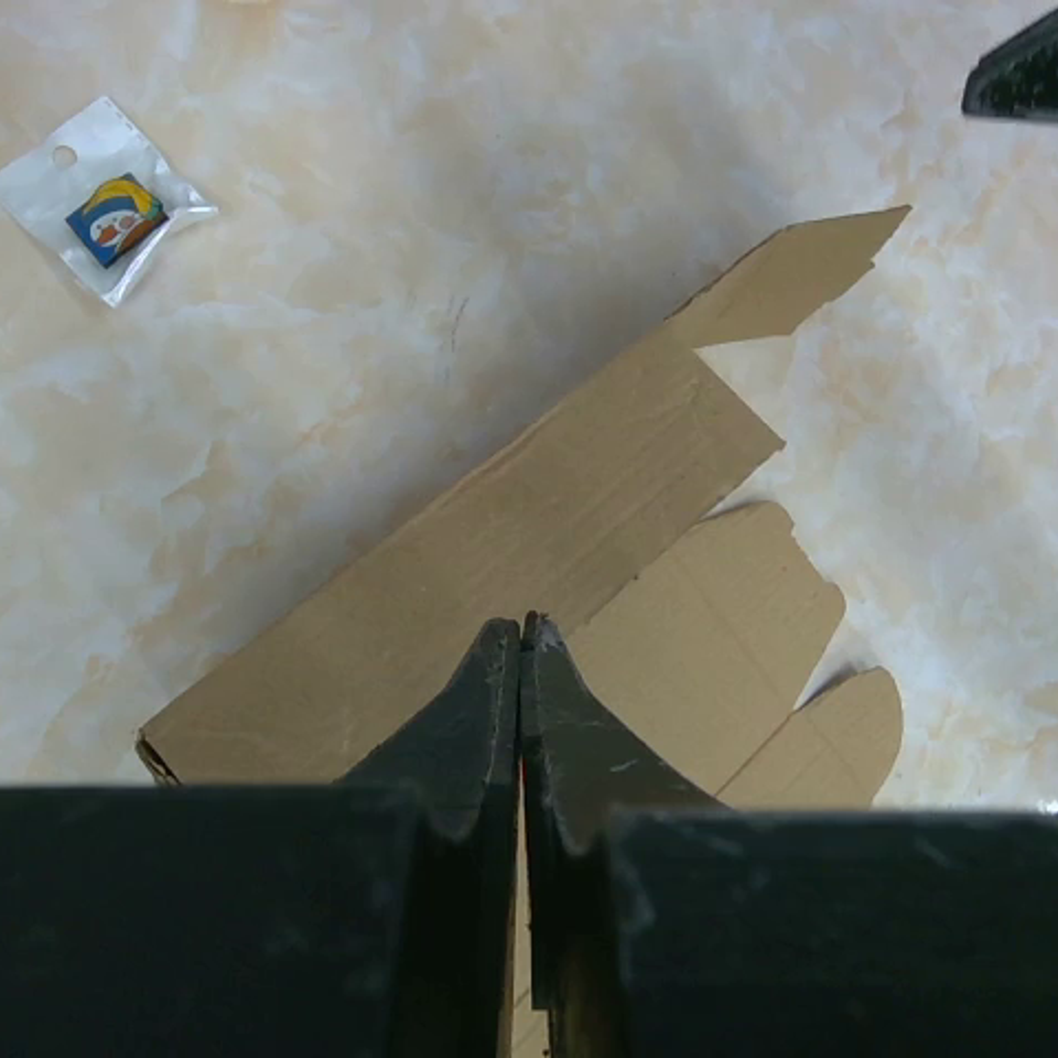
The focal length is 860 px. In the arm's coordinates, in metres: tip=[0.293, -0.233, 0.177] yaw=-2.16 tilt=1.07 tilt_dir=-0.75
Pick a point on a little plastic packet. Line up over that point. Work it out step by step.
Little plastic packet: pixel (95, 203)
Going straight down, the gripper lands at: (393, 661)
Error right in the picture ≈ -0.105 m
Error up in the picture ≈ 0.146 m
Picture right, in the arm's axes = (cos(yaw), sin(yaw)) = (cos(-2.16), sin(-2.16)) = (-0.556, -0.831)
Picture up, in the arm's axes = (-sin(yaw), cos(yaw)) = (0.831, -0.556)
Move = error right * picture right + error up * picture up = -0.105 * (-0.556, -0.831) + 0.146 * (0.831, -0.556) = (0.180, 0.006) m
New position = tip + move = (0.293, -0.233) + (0.180, 0.006) = (0.473, -0.227) m
Length of the move = sqrt(0.180^2 + 0.006^2) = 0.180 m
Lined up before moving (within 0.02 m)? 0.180 >= 0.02, so no
